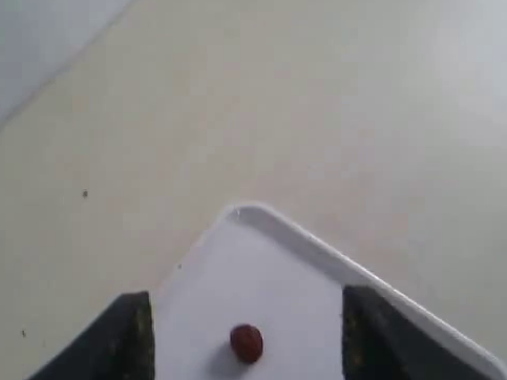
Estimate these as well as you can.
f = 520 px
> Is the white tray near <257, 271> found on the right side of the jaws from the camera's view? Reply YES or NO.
YES
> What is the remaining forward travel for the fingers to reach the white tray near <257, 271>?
That'd be 10.3 inches.
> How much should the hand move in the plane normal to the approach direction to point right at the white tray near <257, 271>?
It's 0.5 inches to the right and 5.3 inches down.
